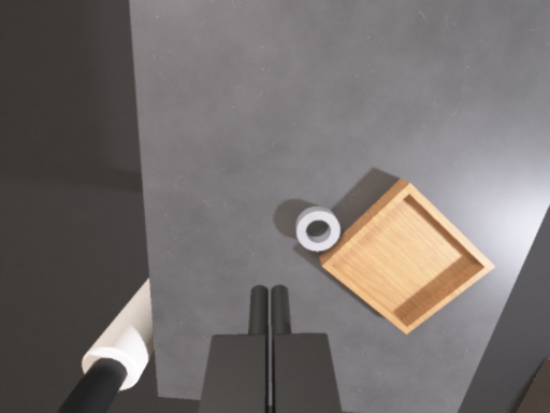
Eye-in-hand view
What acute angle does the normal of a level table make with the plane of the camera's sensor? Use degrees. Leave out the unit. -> 72
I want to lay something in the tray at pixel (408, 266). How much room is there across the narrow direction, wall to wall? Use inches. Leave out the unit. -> 5.1
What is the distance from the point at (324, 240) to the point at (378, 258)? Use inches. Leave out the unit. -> 3.2
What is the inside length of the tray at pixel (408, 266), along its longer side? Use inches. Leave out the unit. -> 5.9
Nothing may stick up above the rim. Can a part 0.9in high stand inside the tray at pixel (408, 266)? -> no
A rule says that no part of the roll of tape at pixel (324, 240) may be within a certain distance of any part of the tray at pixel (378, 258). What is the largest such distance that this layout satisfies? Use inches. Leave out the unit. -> 0.3
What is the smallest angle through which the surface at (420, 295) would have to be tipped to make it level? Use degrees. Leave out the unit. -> 1
